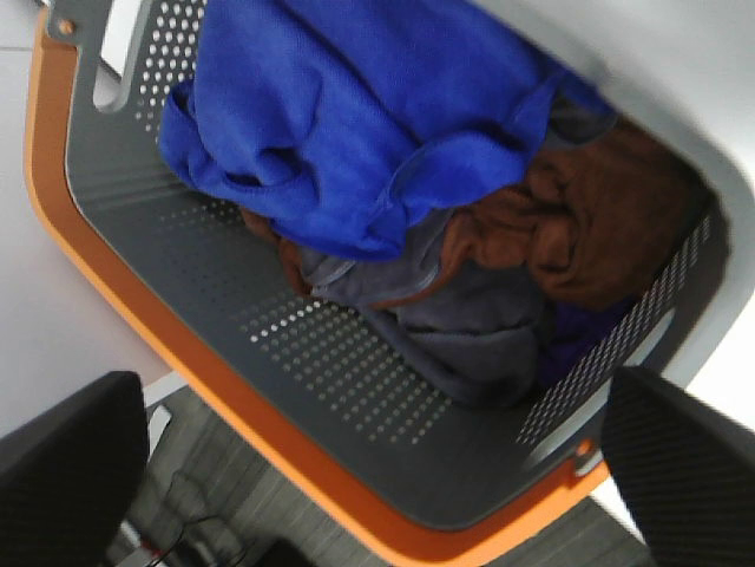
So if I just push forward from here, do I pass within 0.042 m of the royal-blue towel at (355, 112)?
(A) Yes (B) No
A
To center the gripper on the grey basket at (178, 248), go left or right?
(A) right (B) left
B
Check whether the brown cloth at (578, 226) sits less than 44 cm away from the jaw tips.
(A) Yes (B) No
A
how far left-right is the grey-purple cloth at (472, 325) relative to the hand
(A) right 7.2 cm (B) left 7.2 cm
A
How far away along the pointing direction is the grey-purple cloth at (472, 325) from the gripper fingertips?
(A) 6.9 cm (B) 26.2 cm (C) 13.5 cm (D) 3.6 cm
B
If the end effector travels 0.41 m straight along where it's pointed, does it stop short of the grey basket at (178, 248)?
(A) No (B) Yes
A
